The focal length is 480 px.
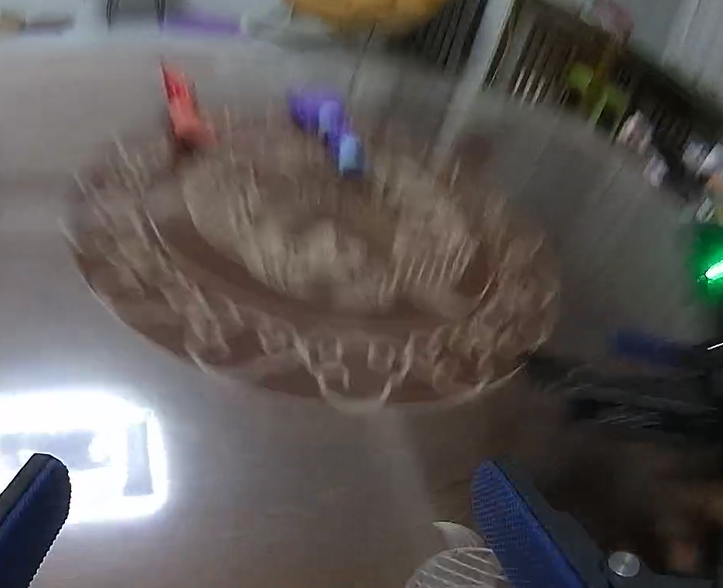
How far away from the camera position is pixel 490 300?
30.3 cm

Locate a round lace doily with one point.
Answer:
(319, 265)

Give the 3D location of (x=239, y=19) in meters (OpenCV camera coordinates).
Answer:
(-0.617, -1.569, 2.352)

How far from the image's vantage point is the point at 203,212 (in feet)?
0.92

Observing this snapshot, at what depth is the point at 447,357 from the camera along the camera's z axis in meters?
0.26

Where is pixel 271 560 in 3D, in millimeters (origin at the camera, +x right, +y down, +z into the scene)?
(-30, 97, 155)

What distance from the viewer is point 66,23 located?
6.355 feet

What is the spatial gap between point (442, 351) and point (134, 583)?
187mm

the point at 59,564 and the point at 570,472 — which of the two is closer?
the point at 59,564

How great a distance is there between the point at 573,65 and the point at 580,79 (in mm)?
93

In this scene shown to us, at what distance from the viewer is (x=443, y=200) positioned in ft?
1.23

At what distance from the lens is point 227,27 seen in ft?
7.20

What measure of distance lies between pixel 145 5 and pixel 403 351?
2759mm

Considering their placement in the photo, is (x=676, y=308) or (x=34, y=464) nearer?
(x=34, y=464)

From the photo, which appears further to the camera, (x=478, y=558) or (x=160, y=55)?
(x=160, y=55)

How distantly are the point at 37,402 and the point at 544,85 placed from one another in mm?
2645

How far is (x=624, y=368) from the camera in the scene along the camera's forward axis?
30.0 cm

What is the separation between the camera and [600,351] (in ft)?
1.00
